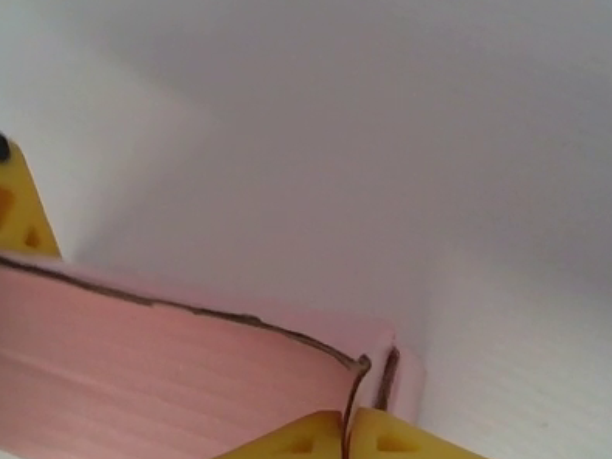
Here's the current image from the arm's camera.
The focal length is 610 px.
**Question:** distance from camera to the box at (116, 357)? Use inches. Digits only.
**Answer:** 4.4

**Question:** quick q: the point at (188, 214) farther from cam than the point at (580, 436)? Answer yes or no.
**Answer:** Yes

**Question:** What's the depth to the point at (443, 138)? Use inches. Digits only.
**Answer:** 8.0

